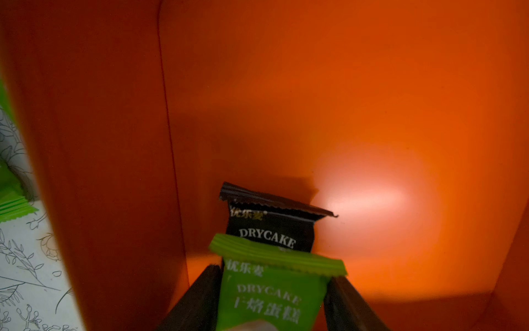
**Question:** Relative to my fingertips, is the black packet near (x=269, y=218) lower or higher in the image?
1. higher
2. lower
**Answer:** 1

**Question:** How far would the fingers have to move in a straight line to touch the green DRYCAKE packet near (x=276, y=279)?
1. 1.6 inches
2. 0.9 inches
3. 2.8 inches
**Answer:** 2

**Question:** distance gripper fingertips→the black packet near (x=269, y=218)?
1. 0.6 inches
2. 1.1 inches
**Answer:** 2

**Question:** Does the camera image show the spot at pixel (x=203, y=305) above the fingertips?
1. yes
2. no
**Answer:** 2

